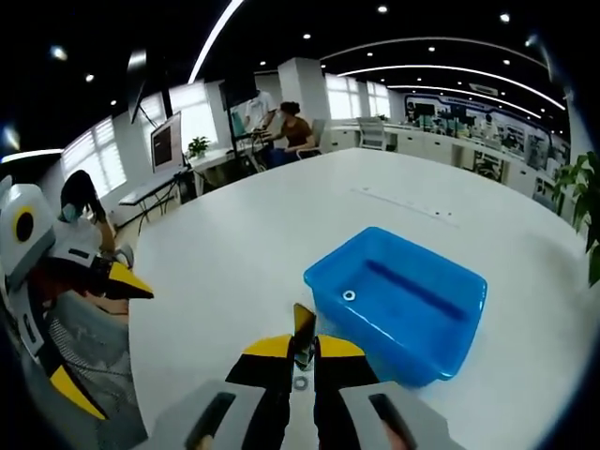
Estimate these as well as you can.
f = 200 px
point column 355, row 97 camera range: 176 in
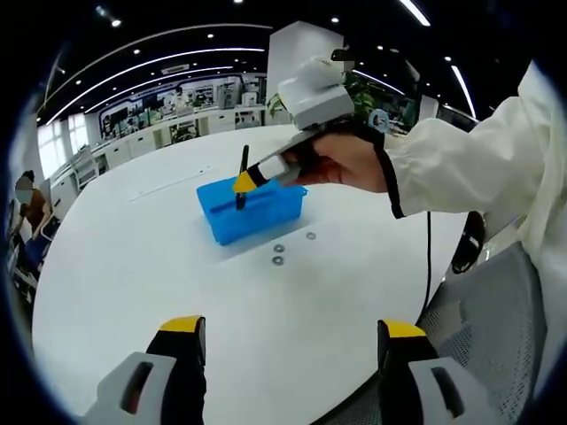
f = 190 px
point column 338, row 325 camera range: 8 in
